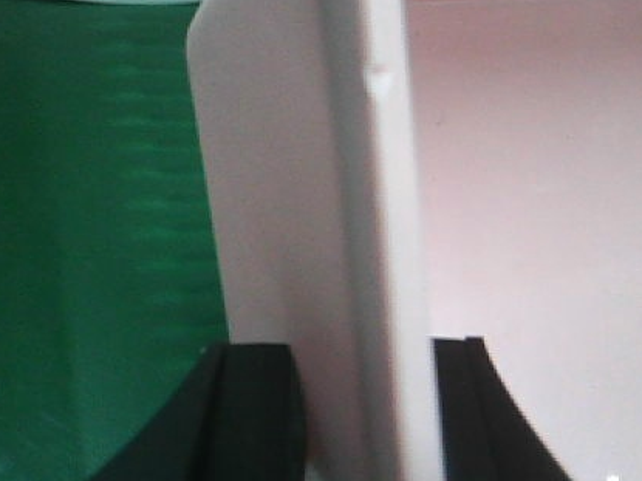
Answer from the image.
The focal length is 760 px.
whats closer to the camera the spot at (78,28) or the wall at pixel (334,172)
Use a full sentence.
Measured from the camera, the closer of the spot at (78,28) and the wall at pixel (334,172) is the wall at pixel (334,172).
What is the depth value of the spot at (554,228) in m? Use a full sentence.
The z-distance from the camera to the spot at (554,228) is 0.226 m.
Give the 3D distance separating the spot at (78,28) and the wall at pixel (334,172). Give it in m. Use a full sentence.
The vector from the spot at (78,28) to the wall at pixel (334,172) has a length of 0.416 m.
Does the spot at (469,204) lie farther from the camera than the spot at (76,438)?
no
How far off is the spot at (240,447) from whoever took this picture in m? Use a full sentence.
In this image, the depth of the spot at (240,447) is roughly 0.093 m.
